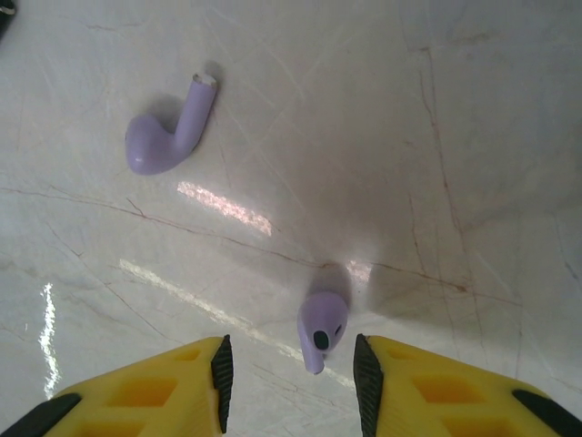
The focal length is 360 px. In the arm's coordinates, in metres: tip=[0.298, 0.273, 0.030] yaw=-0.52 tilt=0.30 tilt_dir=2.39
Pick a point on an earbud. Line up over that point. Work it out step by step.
Earbud: pixel (320, 332)
Spot straight below the gripper: (299, 337)
Gap right in the picture: about 0.007 m
Gap up in the picture: about 0.006 m
Picture right, in the arm's axes = (cos(yaw), sin(yaw)) = (cos(-0.52), sin(-0.52)) = (0.868, -0.497)
Picture up, in the arm's axes = (-sin(yaw), cos(yaw)) = (0.497, 0.868)
Move = gap right * picture right + gap up * picture up = 0.007 * (0.868, -0.497) + 0.006 * (0.497, 0.868) = (0.009, 0.002) m
New position = tip + move = (0.298, 0.273) + (0.009, 0.002) = (0.307, 0.275) m
Distance to move = sqrt(0.009^2 + 0.002^2) = 0.009 m
Lined up already (within 0.02 m)? 0.009 < 0.02, so yes
